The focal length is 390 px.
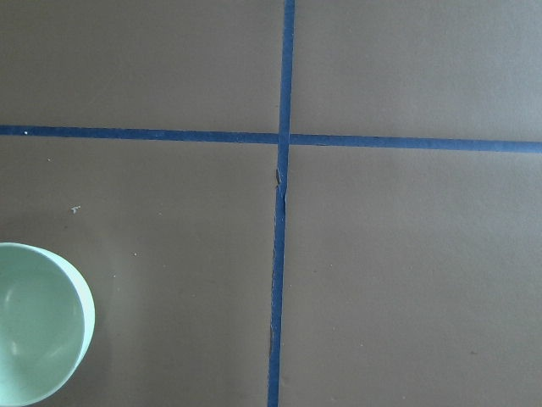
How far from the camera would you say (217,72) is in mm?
378

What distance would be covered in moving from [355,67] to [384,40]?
3.8 cm

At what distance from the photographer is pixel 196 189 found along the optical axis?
1.237 feet

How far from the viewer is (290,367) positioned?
1.219ft

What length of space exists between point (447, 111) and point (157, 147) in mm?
280

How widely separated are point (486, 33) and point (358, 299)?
280 mm

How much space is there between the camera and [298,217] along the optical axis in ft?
1.23

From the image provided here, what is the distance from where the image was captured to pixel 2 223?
1.257 feet

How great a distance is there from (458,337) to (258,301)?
191mm

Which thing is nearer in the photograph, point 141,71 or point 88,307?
point 88,307

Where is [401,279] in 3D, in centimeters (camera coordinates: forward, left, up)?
(37.0, -12.2, -7.3)

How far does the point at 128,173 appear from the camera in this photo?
380 millimetres

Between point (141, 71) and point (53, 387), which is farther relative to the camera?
point (141, 71)

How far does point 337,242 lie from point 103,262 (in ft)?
0.74

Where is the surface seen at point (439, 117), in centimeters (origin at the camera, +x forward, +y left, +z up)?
(37.1, -15.8, 8.0)

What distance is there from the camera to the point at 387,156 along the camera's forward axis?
37.2cm

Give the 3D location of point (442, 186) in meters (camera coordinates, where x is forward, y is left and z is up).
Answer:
(0.370, -0.161, 0.015)

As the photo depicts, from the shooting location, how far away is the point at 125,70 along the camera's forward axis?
38.1 cm

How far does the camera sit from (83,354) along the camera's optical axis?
1.091ft

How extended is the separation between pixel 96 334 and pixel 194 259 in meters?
0.12
